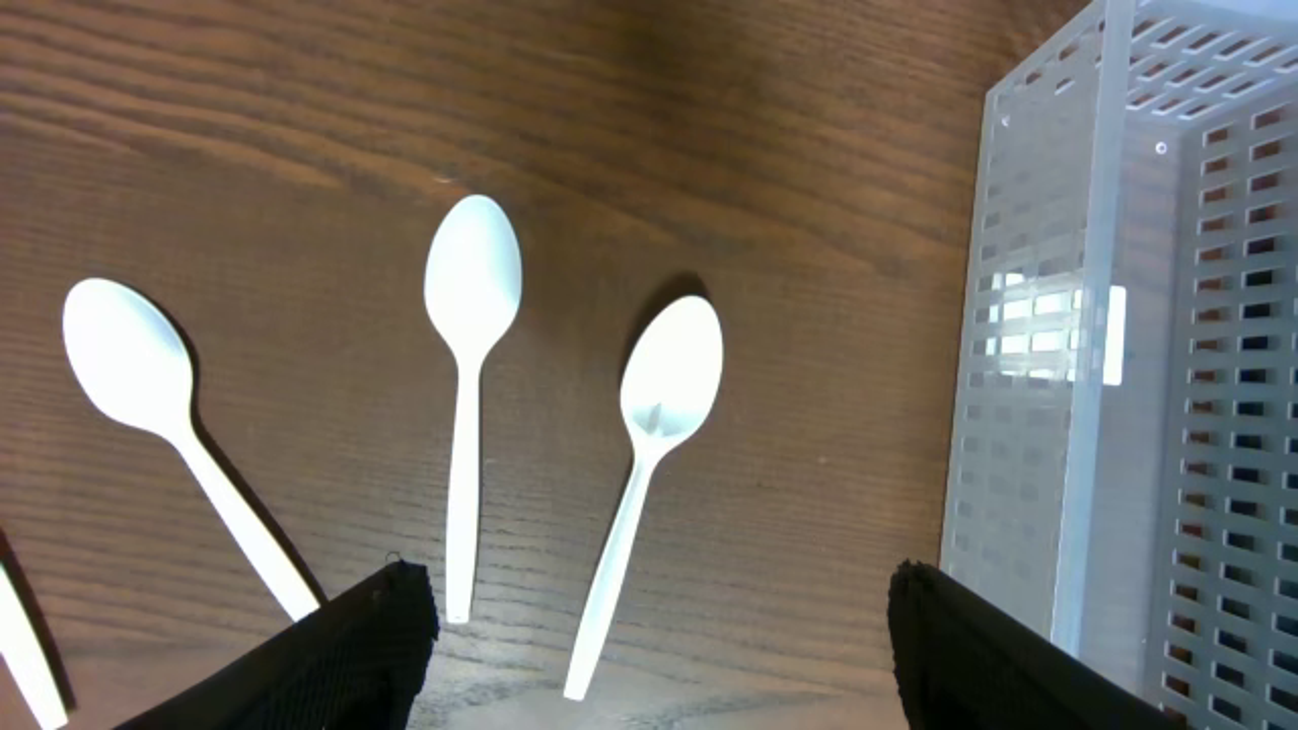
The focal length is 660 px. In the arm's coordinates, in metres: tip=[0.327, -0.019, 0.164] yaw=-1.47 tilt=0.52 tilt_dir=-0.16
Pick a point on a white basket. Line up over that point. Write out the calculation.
White basket: pixel (1120, 534)
Spot straight below the gripper: (586, 469)
Offset right in the image ≈ 0.245 m
Offset up in the image ≈ -0.032 m
Image right, in the arm's axes = (cos(yaw), sin(yaw)) = (cos(-1.47), sin(-1.47)) = (0.101, -0.995)
Image up, in the arm's axes = (-sin(yaw), cos(yaw)) = (0.995, 0.101)
Move = offset right × image right + offset up × image up = 0.245 × (0.101, -0.995) + (-0.032) × (0.995, 0.101) = (-0.007, -0.247) m
New position = tip + move = (0.327, -0.019) + (-0.007, -0.247) = (0.320, -0.266) m
Distance to move = √((-0.007)² + (-0.247)²) = 0.247 m
Already lined up (within 0.02 m)? 0.247 ≥ 0.02, so no
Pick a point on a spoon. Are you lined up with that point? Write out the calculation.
Spoon: pixel (674, 366)
Spot straight below the gripper: (586, 469)
Offset right in the image ≈ 0.033 m
Offset up in the image ≈ 0.042 m
Image right, in the arm's axes = (cos(yaw), sin(yaw)) = (cos(-1.47), sin(-1.47)) = (0.101, -0.995)
Image up, in the arm's axes = (-sin(yaw), cos(yaw)) = (0.995, 0.101)
Move = offset right × image right + offset up × image up = 0.033 × (0.101, -0.995) + 0.042 × (0.995, 0.101) = (0.045, -0.029) m
New position = tip + move = (0.327, -0.019) + (0.045, -0.029) = (0.372, -0.048) m
Distance to move = √(0.045² + (-0.029)²) = 0.054 m
Lined up (within 0.02 m)? 0.054 ≥ 0.02, so no
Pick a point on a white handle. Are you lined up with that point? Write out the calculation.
White handle: pixel (254, 538)
Spot straight below the gripper: (586, 469)
Offset right in the image ≈ -0.126 m
Offset up in the image ≈ -0.025 m
Image right, in the arm's axes = (cos(yaw), sin(yaw)) = (cos(-1.47), sin(-1.47)) = (0.101, -0.995)
Image up, in the arm's axes = (-sin(yaw), cos(yaw)) = (0.995, 0.101)
Move = offset right × image right + offset up × image up = -0.126 × (0.101, -0.995) + (-0.025) × (0.995, 0.101) = (-0.038, 0.123) m
New position = tip + move = (0.327, -0.019) + (-0.038, 0.123) = (0.289, 0.104) m
Distance to move = √((-0.038)² + 0.123²) = 0.129 m
Lined up (within 0.02 m)? 0.129 ≥ 0.02, so no
